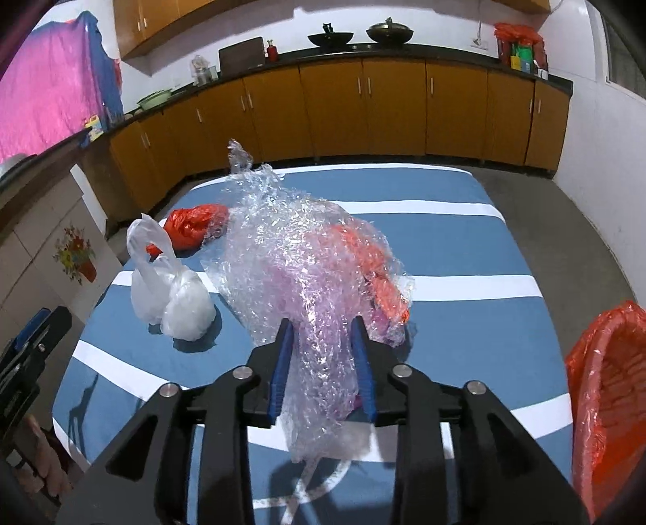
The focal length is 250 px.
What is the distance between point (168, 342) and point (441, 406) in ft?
0.770

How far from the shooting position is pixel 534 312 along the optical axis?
165 millimetres

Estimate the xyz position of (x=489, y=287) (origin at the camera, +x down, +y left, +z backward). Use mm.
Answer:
(24, -157, -196)

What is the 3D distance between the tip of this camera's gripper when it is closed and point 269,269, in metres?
0.045

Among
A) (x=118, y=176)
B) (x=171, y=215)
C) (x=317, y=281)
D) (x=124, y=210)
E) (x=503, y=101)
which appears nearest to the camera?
(x=317, y=281)

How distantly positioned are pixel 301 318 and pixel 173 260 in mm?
158

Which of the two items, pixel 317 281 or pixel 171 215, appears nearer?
pixel 317 281

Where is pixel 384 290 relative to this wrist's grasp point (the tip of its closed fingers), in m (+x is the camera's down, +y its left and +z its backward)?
(-0.021, -0.033, -0.006)

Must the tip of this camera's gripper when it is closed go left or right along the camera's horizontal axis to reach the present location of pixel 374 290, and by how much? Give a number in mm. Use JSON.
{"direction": "right", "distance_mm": 27}

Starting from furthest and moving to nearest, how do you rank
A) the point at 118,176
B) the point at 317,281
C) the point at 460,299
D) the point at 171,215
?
the point at 118,176 → the point at 171,215 → the point at 460,299 → the point at 317,281

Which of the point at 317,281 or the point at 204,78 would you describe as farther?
the point at 204,78

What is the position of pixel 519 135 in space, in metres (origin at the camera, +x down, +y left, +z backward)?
(-0.875, -1.350, -1.137)

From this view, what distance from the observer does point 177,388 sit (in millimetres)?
62

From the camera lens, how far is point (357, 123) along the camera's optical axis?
1.387 metres

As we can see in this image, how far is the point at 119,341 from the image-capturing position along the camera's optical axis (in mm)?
202

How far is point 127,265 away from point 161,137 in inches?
69.72

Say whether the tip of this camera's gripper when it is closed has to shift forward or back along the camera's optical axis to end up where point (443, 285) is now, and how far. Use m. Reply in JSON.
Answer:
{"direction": "forward", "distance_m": 0.079}

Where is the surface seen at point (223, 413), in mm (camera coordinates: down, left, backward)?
(42, 27, -55)

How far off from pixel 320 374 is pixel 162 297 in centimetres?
16.6

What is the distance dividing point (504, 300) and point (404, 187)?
21.7 centimetres

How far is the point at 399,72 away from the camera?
3.588 ft

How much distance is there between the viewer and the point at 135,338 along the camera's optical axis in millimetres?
205

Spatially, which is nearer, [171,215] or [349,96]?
[171,215]

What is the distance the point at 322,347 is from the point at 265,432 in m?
0.093

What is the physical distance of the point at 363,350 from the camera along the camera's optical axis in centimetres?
9.0

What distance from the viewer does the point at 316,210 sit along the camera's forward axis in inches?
6.09

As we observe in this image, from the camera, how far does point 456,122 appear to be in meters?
1.236
